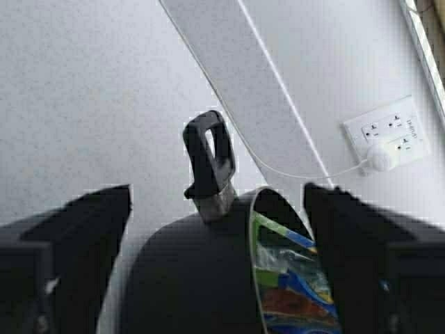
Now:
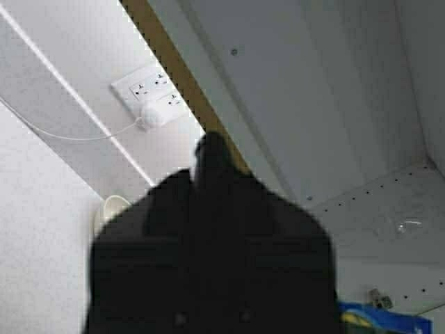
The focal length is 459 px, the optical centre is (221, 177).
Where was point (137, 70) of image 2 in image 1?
[373, 110]
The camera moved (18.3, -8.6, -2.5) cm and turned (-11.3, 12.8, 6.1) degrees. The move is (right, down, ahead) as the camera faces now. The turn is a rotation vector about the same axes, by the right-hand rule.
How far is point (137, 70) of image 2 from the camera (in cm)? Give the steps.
Match in image 1: (373, 110)
Lens distortion: small
Without the rotation = (373, 110) rotated by (11.3, -12.8, -6.1) degrees = (257, 8)
Shift in x = 257 - 137 = 120 px
Pixels from centre = 257 - 221 = 36 px
Depth = (focal length × move right - pixels from centre × move ahead) / shift = (459 × 18.3 - 36 × (-2.5)) / 120 = (8399.7 - (-90)) / 120 = 8489.7 / 120 = 70.7 cm
